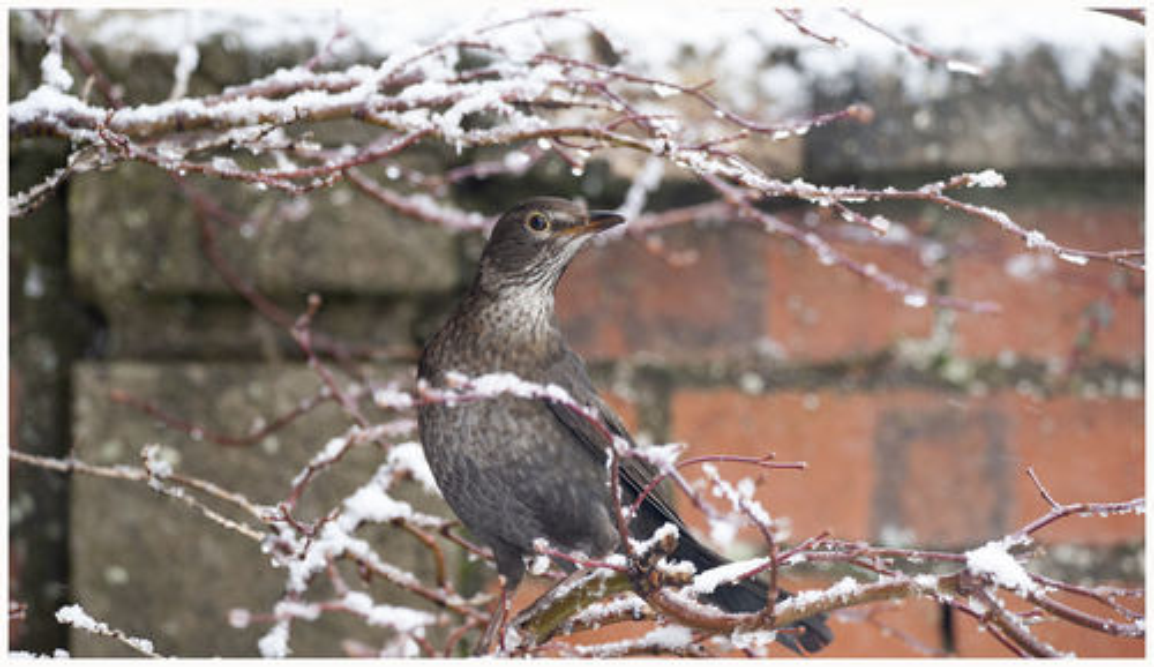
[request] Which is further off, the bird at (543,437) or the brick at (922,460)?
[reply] The brick
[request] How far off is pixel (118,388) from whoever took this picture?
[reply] 83.3 centimeters
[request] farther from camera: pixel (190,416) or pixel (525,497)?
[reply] Pixel (190,416)
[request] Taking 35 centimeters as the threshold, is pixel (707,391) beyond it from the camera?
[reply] Yep
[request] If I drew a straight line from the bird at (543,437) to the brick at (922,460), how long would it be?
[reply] 30.5 centimeters
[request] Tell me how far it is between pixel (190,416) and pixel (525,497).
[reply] 26.1 centimeters
